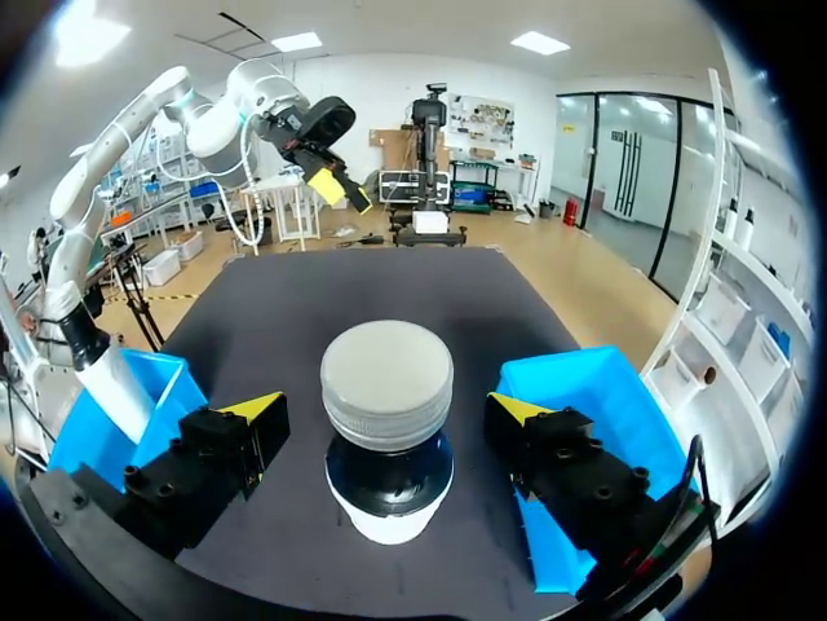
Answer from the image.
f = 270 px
Exceeds 0.6 inches in width: the cap at (385, 369)? Write 1 for yes and 0 for no. 1
